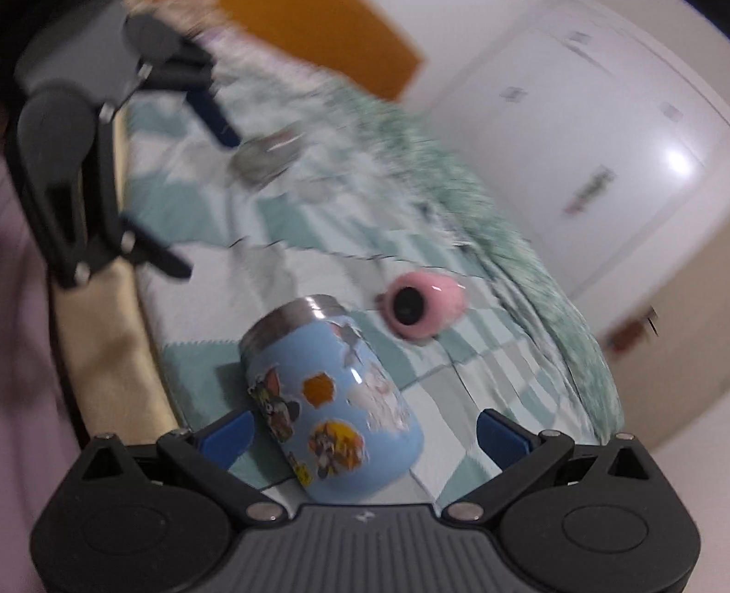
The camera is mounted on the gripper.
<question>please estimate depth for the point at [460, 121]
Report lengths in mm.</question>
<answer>2198</answer>
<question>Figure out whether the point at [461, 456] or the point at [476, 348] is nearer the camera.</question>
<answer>point at [461, 456]</answer>
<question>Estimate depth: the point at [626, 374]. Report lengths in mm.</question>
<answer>1617</answer>
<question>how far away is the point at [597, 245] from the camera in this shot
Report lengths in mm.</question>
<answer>1730</answer>
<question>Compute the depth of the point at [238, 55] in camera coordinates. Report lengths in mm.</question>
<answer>852</answer>
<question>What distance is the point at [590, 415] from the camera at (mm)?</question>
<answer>818</answer>
